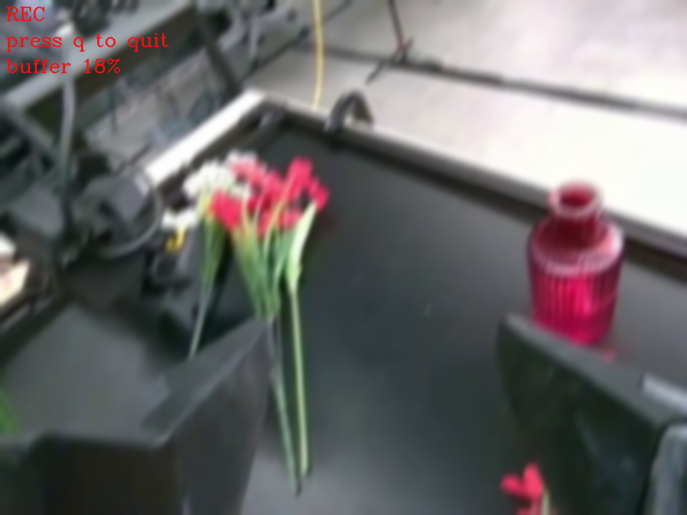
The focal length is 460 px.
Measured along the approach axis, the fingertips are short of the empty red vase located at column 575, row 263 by 178 millimeters.
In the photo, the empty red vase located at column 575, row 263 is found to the right of the gripper.
